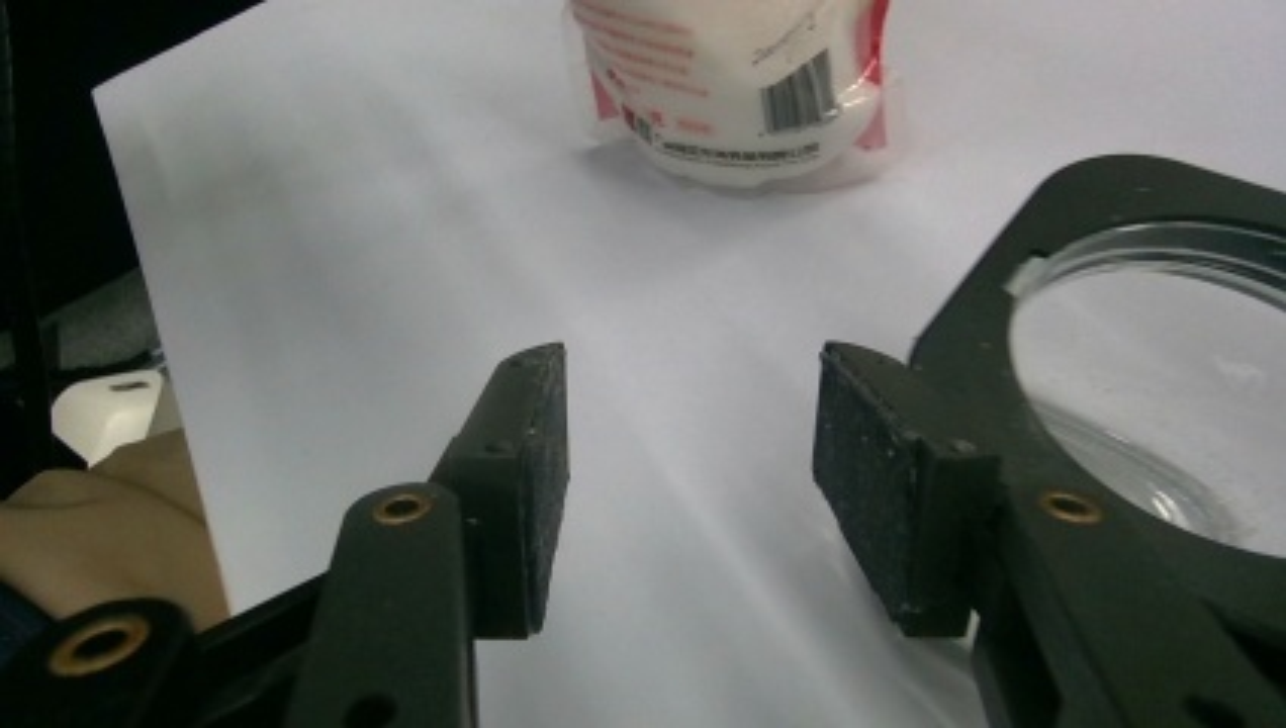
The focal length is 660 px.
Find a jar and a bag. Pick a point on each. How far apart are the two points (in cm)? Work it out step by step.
Jar: pixel (1151, 365), depth ≈ 17.9 cm
Bag: pixel (729, 83), depth ≈ 18.7 cm
Gap in the image plane ≈ 14.0 cm
Depth gap = 18.7 - 17.9 = 0.8 cm
Total distance = sqrt(gap in the image plane^2 + depth gap^2) = sqrt(14.0^2 + 0.8^2) = 14.0 cm
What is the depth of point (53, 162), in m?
1.027
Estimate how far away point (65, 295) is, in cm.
124.5
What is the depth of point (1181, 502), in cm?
15.9
